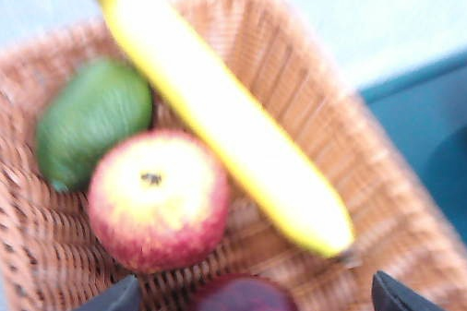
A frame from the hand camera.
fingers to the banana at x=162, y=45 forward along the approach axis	13.4 centimetres
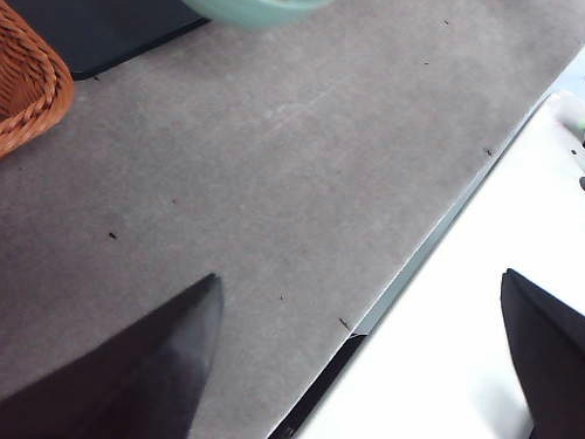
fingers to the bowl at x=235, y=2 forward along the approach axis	24.5 centimetres
